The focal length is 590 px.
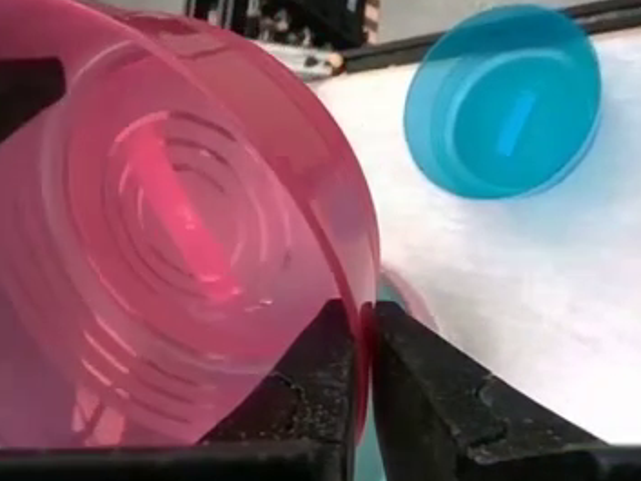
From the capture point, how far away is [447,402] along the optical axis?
0.224 ft

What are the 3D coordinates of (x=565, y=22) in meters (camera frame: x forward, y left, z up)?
(0.339, -0.142, 0.126)

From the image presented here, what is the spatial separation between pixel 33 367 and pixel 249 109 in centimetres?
9.8

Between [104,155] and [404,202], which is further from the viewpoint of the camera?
[404,202]

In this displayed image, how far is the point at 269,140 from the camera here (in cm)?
9.9

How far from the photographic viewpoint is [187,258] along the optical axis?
15.3 cm

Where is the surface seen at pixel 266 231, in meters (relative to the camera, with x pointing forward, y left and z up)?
(0.141, 0.013, 0.002)

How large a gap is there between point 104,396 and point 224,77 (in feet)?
0.305

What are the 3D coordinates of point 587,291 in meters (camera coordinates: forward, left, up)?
(0.344, -0.155, -0.029)

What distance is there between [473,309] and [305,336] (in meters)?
0.313

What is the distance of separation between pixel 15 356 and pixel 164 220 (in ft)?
0.173

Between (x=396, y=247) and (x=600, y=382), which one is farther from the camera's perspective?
(x=396, y=247)

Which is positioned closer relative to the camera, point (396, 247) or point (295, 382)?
point (295, 382)

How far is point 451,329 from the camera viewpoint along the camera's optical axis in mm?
389

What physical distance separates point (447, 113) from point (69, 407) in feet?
1.072

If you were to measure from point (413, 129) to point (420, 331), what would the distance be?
31.0cm

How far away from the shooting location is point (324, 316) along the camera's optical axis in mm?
97

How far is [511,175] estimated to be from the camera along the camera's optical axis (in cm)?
37.9

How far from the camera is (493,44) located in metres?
0.383

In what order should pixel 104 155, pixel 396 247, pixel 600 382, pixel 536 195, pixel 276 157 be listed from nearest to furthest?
pixel 276 157, pixel 104 155, pixel 600 382, pixel 536 195, pixel 396 247

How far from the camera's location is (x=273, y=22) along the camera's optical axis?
587 mm

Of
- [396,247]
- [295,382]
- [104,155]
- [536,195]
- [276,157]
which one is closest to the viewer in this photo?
[295,382]

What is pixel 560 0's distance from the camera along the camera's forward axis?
48.04 inches
